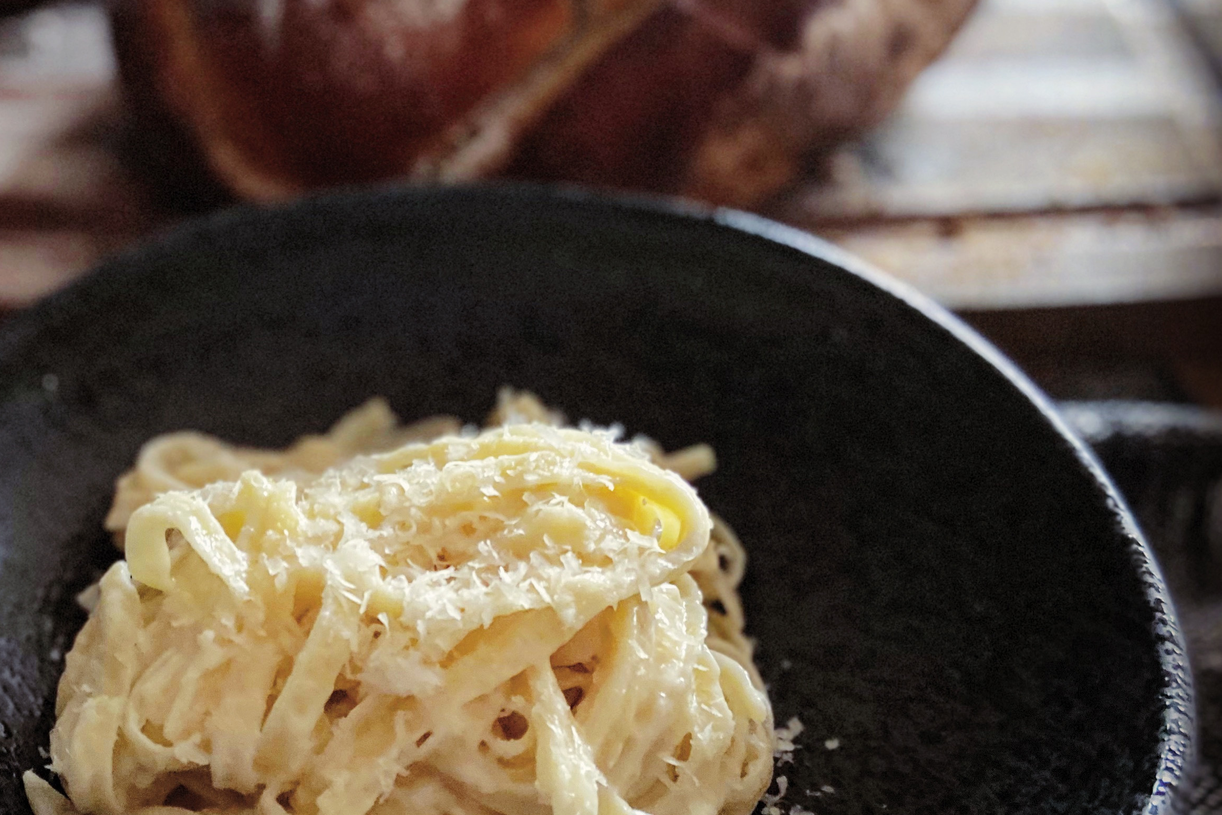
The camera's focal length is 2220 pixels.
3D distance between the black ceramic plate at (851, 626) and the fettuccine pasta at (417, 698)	96 millimeters
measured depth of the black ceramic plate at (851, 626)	396 millimeters
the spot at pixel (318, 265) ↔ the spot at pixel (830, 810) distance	151 millimeters
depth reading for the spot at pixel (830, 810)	367 millimeters
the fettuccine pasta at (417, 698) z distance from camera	340 millimeters
